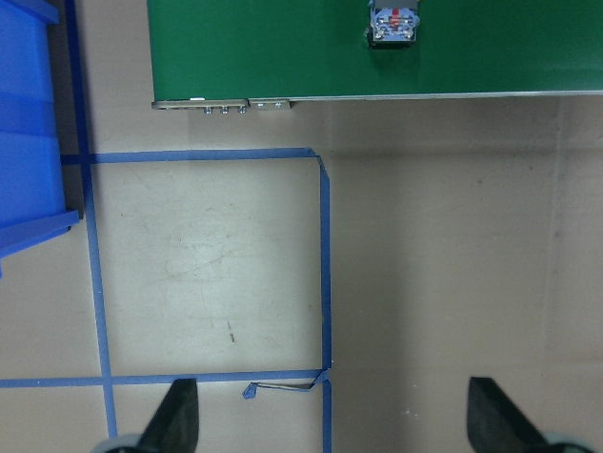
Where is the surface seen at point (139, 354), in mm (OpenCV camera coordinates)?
(-175, 138, 476)

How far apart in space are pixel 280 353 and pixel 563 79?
1.223ft

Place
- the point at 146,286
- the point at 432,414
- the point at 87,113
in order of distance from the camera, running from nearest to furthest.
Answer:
the point at 87,113
the point at 146,286
the point at 432,414

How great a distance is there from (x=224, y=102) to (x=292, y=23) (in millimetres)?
84

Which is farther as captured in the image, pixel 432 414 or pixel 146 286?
pixel 432 414

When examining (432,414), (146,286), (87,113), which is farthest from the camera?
(432,414)

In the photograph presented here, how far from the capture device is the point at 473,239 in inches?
18.27

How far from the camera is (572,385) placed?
1.629 ft

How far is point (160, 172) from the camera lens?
44.4 centimetres

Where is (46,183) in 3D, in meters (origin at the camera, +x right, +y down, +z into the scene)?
(-0.236, -0.040, 0.408)

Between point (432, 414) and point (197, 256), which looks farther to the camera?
point (432, 414)

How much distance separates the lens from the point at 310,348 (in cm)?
48.0

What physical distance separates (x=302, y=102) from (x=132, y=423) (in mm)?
394

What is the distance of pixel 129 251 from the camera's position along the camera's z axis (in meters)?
0.46

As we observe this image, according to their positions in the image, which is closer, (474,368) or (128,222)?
(128,222)

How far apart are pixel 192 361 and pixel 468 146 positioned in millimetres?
367

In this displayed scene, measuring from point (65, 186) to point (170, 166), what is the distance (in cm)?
10.7

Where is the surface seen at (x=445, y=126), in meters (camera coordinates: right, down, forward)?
(0.144, -0.100, 0.443)

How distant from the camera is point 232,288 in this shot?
46.6 centimetres

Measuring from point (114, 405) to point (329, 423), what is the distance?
23.8cm

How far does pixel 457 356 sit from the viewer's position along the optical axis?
0.49 meters

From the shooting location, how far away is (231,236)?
45.7cm

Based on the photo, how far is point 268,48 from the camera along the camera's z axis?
359 mm
